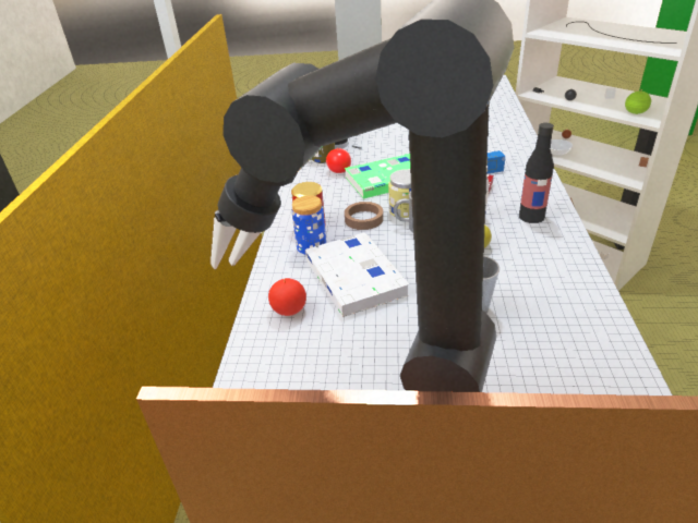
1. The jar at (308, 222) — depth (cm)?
120 cm
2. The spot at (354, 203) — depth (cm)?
139 cm
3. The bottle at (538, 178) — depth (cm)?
124 cm
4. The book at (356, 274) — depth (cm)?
114 cm
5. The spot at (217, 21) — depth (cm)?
205 cm
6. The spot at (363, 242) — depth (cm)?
123 cm
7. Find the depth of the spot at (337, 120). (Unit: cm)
59 cm
